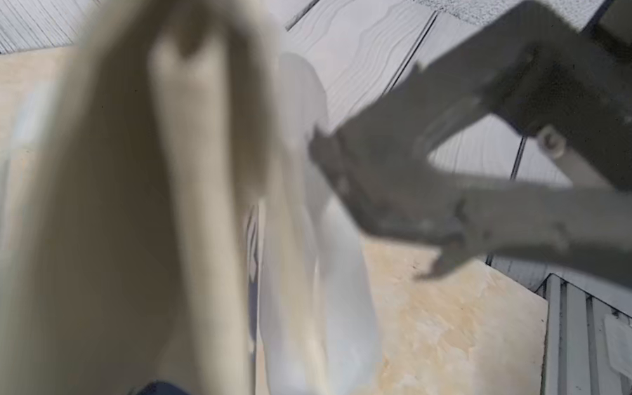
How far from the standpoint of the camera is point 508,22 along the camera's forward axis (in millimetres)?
106

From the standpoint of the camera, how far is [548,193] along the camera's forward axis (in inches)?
2.99

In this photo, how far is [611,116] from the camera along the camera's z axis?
0.100 m

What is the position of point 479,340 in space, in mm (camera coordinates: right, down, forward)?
(149, 128, 486)

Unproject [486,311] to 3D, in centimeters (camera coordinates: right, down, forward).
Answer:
(16.9, 11.0, 52.8)

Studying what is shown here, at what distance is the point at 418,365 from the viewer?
42.3 cm

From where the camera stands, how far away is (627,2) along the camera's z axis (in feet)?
0.377

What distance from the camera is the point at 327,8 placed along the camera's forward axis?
2.071 ft

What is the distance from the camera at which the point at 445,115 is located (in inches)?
3.19

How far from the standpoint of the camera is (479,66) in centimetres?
9.1

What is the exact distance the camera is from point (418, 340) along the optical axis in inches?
17.68

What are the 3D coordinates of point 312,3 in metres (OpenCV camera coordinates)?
(-0.009, -0.241, 0.636)
